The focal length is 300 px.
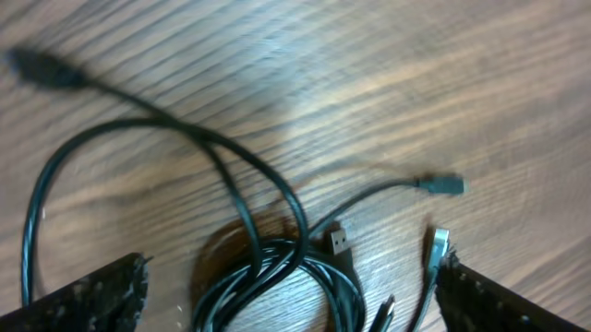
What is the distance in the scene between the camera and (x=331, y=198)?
177 millimetres

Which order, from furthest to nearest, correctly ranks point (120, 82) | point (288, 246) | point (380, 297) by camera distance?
point (380, 297)
point (288, 246)
point (120, 82)

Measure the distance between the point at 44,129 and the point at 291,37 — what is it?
5.19 inches

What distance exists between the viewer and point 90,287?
0.229ft

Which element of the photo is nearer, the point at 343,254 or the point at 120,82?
the point at 120,82

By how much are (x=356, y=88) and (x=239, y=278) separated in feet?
0.41

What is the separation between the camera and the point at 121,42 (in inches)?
5.70

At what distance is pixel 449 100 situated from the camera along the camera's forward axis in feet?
0.58

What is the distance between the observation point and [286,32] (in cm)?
15.5

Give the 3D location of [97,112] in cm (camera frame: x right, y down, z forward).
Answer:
(-10.0, -2.7, 14.9)

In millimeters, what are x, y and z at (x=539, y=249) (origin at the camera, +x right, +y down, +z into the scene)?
(171, 58, 209)

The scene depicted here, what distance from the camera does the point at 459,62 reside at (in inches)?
6.80

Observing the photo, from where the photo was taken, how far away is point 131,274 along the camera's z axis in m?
0.09

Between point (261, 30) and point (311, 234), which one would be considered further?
point (311, 234)

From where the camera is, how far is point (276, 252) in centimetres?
17.1

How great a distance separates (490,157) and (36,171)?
257 millimetres

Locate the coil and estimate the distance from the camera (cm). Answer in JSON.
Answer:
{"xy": [291, 309], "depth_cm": 18.8}
